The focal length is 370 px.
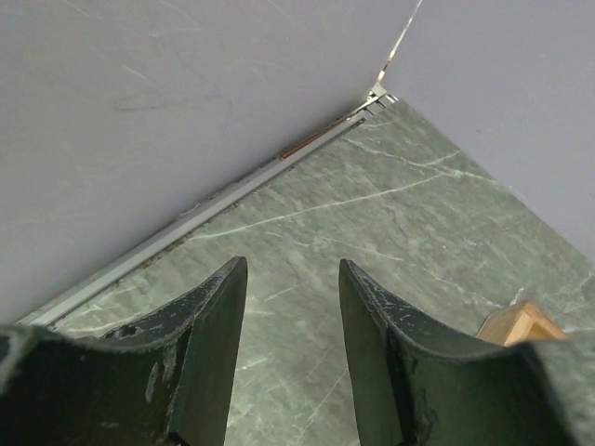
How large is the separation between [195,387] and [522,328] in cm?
33.5

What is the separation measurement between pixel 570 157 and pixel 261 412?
1.433ft

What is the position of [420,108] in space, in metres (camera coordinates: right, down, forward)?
(0.178, -0.168, 0.518)

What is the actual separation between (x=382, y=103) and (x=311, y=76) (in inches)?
7.44

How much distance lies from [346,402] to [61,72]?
306mm

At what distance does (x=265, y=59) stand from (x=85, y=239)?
0.674ft

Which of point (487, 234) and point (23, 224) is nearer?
point (23, 224)

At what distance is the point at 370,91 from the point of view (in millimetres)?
537

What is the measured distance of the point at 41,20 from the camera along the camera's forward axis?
156mm

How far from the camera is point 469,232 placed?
0.43 metres

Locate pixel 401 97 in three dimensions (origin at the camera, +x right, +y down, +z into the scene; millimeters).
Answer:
(153, -188, 529)

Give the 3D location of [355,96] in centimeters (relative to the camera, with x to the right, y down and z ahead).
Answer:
(8.2, -17.9, 50.3)

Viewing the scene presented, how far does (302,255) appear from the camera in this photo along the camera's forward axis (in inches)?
14.40

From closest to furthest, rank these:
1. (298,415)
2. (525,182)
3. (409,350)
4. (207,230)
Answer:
(409,350)
(298,415)
(207,230)
(525,182)

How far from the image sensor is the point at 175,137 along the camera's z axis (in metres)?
0.28

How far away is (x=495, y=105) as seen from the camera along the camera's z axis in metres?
0.45

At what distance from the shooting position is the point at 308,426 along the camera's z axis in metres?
0.29

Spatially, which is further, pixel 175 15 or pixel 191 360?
pixel 175 15

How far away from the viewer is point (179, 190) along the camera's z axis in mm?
344

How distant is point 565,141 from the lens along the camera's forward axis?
41.6 cm

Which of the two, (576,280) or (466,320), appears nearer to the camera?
(466,320)

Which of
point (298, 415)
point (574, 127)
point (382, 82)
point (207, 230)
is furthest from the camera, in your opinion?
point (382, 82)

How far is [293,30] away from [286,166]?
159 mm
